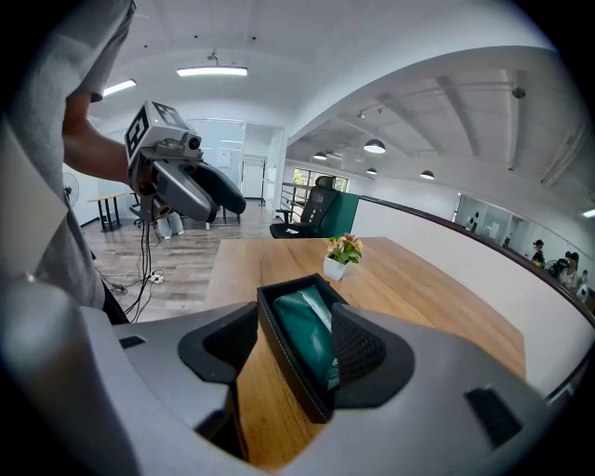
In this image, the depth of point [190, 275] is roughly 1.29 metres.
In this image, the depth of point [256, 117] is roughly 2.72 metres.
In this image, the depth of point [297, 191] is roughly 3.19 metres.
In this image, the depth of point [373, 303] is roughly 0.34 metres.
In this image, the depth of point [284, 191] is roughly 3.77 metres.
